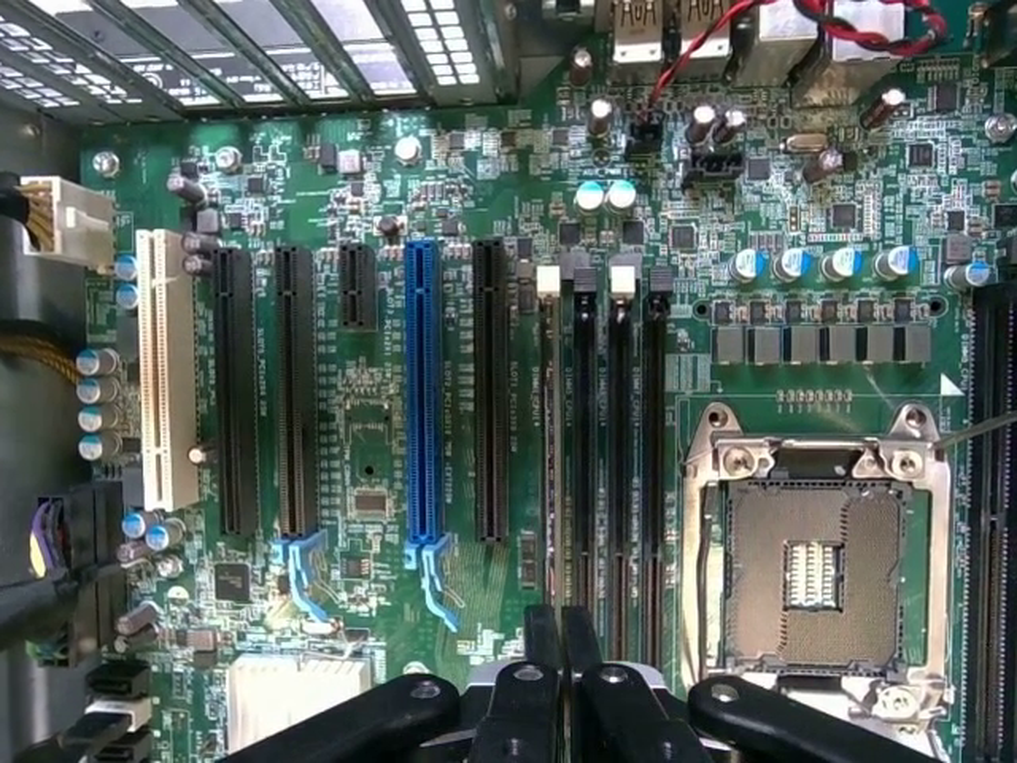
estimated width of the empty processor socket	4.9 cm
